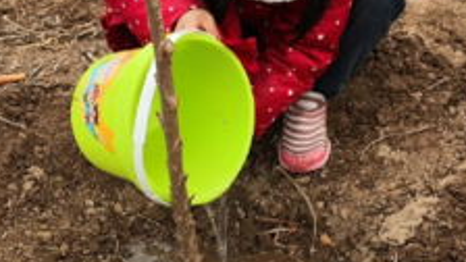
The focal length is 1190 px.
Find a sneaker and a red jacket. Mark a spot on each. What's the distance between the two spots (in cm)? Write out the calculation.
Sneaker: at (304, 136), depth: about 169.2 cm
Red jacket: at (269, 19), depth: about 163.6 cm
Difference in the image plane: about 16.6 cm
Depth difference = 169.2 - 163.6 = 5.6 cm
Distance = sqrt(difference in the image plane^2 + depth difference^2) = sqrt(16.6^2 + 5.6^2) = 17.5 cm
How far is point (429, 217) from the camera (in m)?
1.608
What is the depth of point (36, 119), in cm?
181.5
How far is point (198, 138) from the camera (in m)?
1.574
